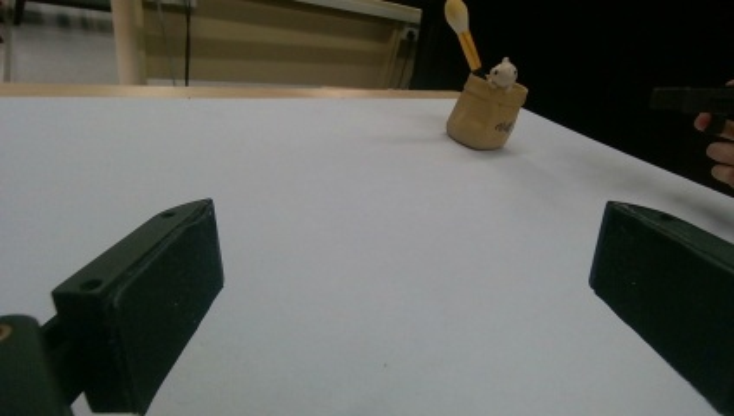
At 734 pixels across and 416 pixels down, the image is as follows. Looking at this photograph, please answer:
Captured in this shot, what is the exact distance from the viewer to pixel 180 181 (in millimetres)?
259

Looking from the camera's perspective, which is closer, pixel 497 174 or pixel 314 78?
pixel 497 174

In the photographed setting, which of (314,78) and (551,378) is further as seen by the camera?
(314,78)

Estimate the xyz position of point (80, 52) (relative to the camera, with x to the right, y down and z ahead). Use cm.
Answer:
(-186.1, -100.8, 241.9)

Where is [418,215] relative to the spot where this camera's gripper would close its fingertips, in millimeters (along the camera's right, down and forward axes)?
(30, 4, 185)

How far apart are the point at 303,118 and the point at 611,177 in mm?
400

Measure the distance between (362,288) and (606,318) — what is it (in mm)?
162

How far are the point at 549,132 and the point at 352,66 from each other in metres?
1.506

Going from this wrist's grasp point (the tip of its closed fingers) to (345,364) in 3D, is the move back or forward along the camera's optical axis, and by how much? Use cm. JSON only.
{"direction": "forward", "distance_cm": 5.8}

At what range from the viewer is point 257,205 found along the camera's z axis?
0.257m

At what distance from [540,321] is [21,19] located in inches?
156.83

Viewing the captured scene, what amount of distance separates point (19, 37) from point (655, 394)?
353.8 centimetres

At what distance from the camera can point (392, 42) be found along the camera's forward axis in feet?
6.521

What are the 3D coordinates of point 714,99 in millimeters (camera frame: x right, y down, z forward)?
(376, -118, 405)

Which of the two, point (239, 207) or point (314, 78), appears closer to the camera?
point (239, 207)

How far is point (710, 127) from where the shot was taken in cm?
41.9

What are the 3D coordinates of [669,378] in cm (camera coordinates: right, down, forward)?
(16.8, 9.5, 20.8)

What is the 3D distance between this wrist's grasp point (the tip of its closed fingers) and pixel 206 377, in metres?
0.107

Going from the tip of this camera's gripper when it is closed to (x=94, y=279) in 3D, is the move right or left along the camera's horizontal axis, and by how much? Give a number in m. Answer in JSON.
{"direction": "left", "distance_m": 0.052}

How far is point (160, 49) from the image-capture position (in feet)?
4.605

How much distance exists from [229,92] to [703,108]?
55.6 cm

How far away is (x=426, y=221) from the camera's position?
0.961ft

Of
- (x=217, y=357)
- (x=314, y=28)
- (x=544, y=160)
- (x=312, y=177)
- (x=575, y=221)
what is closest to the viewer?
(x=217, y=357)

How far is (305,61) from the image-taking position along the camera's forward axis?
1.773 metres

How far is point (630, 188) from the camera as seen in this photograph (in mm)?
469

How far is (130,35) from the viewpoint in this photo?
4.681 feet

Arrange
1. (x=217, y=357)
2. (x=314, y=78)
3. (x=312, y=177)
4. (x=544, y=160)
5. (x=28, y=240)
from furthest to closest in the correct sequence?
(x=314, y=78) > (x=544, y=160) > (x=312, y=177) > (x=28, y=240) > (x=217, y=357)
